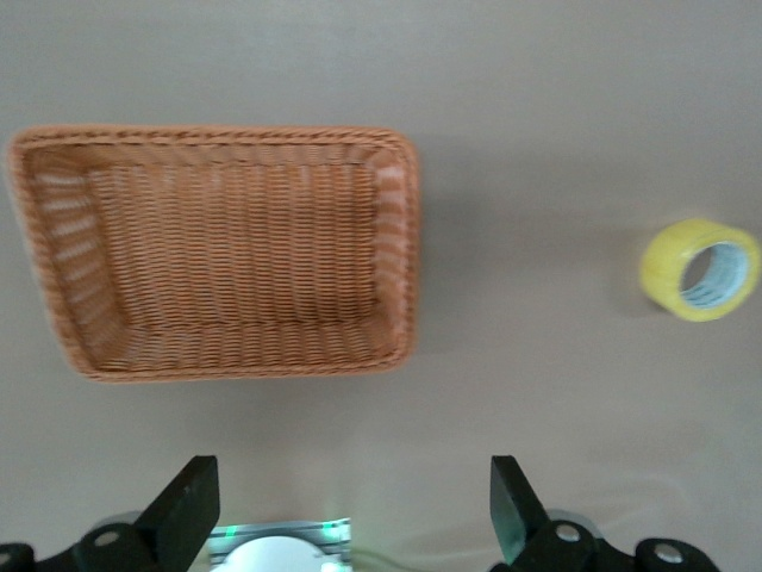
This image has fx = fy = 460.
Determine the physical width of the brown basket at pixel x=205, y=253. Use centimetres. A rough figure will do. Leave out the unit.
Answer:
24
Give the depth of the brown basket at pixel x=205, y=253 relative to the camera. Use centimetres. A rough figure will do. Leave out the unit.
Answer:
48
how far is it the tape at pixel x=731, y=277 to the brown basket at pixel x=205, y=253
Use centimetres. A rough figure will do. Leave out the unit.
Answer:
59
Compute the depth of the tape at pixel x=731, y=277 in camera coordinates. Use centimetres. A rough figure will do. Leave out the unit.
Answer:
53
